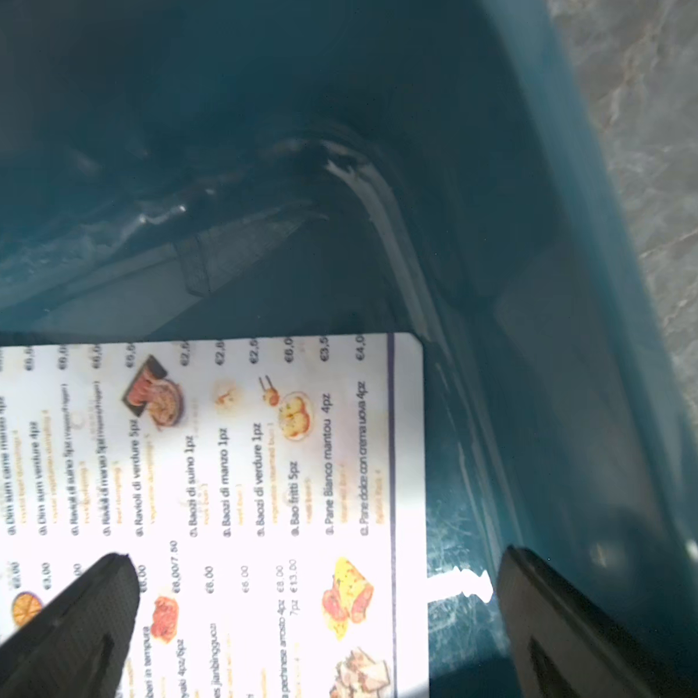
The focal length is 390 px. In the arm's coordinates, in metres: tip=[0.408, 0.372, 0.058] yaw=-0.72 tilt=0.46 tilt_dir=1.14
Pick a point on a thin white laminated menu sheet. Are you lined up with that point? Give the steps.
Thin white laminated menu sheet: pixel (230, 459)
Going straight down, the gripper lands at: (336, 505)
Offset right in the image ~ -0.036 m
Offset up in the image ~ 0.014 m
Image right, in the arm's axes = (cos(yaw), sin(yaw)) = (cos(-0.72), sin(-0.72)) = (0.752, -0.659)
Image up, in the arm's axes = (-sin(yaw), cos(yaw)) = (0.659, 0.752)
Move = offset right * image right + offset up * image up = -0.036 * (0.752, -0.659) + 0.014 * (0.659, 0.752) = (-0.018, 0.034) m
New position = tip + move = (0.408, 0.372) + (-0.018, 0.034) = (0.390, 0.406) m
Distance to move = sqrt((-0.018)**2 + 0.034**2) = 0.038 m
Lined up (within 0.02 m)? 0.038 >= 0.02, so no
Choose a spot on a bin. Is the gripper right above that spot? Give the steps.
Bin: pixel (253, 197)
Going straight down, the gripper lands at: (336, 505)
Offset right in the image ~ -0.027 m
Offset up in the image ~ 0.096 m
Image right, in the arm's axes = (cos(yaw), sin(yaw)) = (cos(-0.72), sin(-0.72)) = (0.752, -0.659)
Image up, in the arm's axes = (-sin(yaw), cos(yaw)) = (0.659, 0.752)
Move = offset right * image right + offset up * image up = -0.027 * (0.752, -0.659) + 0.096 * (0.659, 0.752) = (0.043, 0.090) m
New position = tip + move = (0.408, 0.372) + (0.043, 0.090) = (0.451, 0.462) m
Distance to move = sqrt(0.043**2 + 0.090**2) = 0.100 m
Lined up (within 0.02 m)? 0.100 >= 0.02, so no
